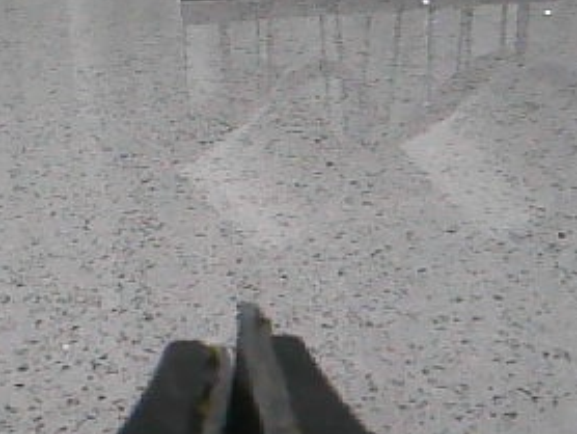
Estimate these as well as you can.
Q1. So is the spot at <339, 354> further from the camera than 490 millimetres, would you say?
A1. No.

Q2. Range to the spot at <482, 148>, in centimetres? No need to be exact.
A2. I'd say 38 centimetres.

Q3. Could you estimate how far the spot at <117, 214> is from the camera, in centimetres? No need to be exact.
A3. Somewhere near 34 centimetres.

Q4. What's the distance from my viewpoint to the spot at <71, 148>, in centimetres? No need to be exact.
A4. Maybe 39 centimetres.

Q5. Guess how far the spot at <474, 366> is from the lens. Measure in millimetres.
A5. It's about 261 millimetres away.

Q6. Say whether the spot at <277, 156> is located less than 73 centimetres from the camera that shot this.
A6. Yes.

